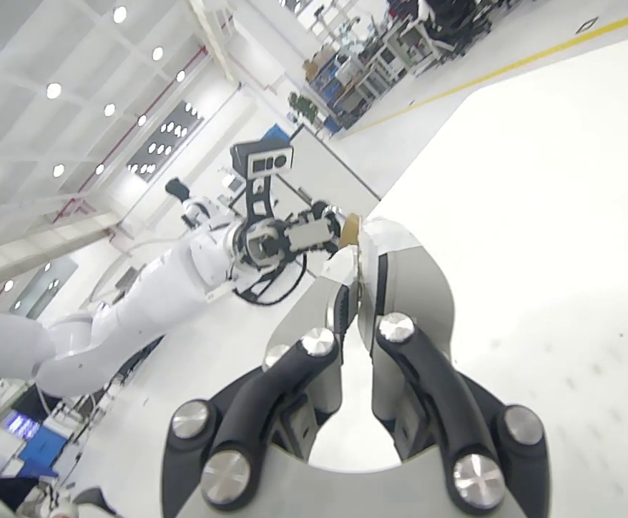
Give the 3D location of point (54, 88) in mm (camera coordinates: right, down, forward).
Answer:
(-3246, -2128, 4164)

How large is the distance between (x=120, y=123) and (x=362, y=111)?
13.621ft

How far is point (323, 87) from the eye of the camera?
5588 mm

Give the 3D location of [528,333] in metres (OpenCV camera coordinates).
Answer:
(0.159, 0.055, 0.244)

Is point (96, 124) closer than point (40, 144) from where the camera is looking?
No

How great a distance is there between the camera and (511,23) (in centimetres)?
328.8

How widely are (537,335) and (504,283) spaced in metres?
0.07

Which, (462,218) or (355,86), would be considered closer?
(462,218)

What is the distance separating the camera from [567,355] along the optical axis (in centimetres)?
21.0

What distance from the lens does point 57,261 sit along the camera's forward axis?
19.164 feet

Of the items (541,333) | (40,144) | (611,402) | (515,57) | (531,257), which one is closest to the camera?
(611,402)

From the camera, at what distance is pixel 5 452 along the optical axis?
4175 mm

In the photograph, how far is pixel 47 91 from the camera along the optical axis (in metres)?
4.11

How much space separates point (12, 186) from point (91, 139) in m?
1.35

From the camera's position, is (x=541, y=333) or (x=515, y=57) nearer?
(x=541, y=333)

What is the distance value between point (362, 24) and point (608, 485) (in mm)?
7073

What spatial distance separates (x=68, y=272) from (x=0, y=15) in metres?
4.15

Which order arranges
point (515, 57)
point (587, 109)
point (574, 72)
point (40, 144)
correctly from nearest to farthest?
point (587, 109) → point (574, 72) → point (515, 57) → point (40, 144)

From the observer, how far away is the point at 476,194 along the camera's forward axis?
41.7 cm

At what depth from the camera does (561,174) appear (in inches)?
12.44

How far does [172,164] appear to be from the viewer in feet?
19.93

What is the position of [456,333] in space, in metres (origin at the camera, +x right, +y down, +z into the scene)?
(0.128, 0.066, 0.304)

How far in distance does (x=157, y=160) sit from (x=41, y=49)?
2568mm
